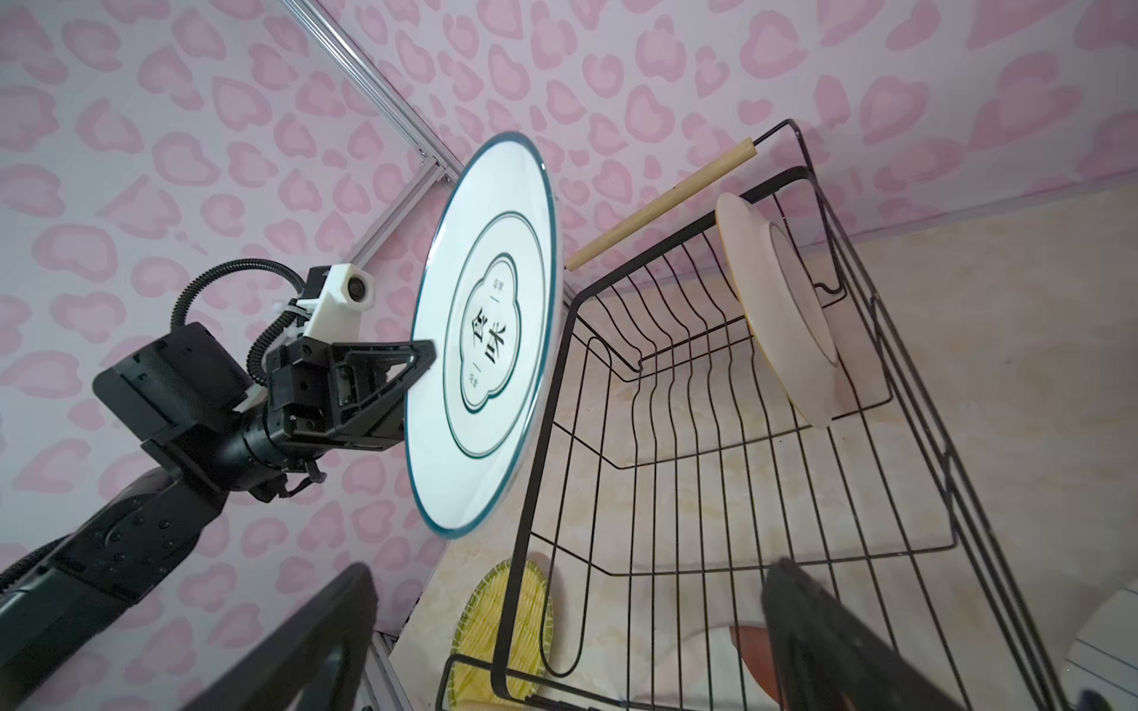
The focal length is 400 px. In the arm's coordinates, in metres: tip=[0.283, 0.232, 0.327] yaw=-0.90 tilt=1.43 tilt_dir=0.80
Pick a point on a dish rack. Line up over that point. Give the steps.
Dish rack: at (689, 482)
Going straight down, the gripper lands: below the picture
Error right in the picture ≈ -0.078 m
Error up in the picture ≈ 0.235 m
Picture right, in the arm's axes = (cos(yaw), sin(yaw)) = (cos(-0.90), sin(-0.90)) = (0.622, -0.783)
Picture up, in the arm's axes = (-sin(yaw), cos(yaw)) = (0.783, 0.622)
Move = error right × picture right + error up × picture up = -0.078 × (0.622, -0.783) + 0.235 × (0.783, 0.622) = (0.135, 0.207) m
Goal = tip + move = (0.283, 0.232) + (0.135, 0.207) = (0.418, 0.439) m
Length of the move = √(0.135² + 0.207²) = 0.247 m
Lined up before moving (within 0.02 m)? 0.247 ≥ 0.02, so no
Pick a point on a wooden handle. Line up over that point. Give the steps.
Wooden handle: at (732, 159)
Going straight down, the gripper lands: below the picture
Error right in the picture ≈ 0.134 m
Error up in the picture ≈ 0.398 m
Picture right, in the arm's axes = (cos(yaw), sin(yaw)) = (cos(-0.90), sin(-0.90)) = (0.622, -0.783)
Picture up, in the arm's axes = (-sin(yaw), cos(yaw)) = (0.783, 0.622)
Move = error right × picture right + error up × picture up = 0.134 × (0.622, -0.783) + 0.398 × (0.783, 0.622) = (0.395, 0.143) m
Goal = tip + move = (0.283, 0.232) + (0.395, 0.143) = (0.678, 0.375) m
Length of the move = √(0.395² + 0.143²) = 0.420 m
Lined up before moving (within 0.02 m)? 0.420 ≥ 0.02, so no
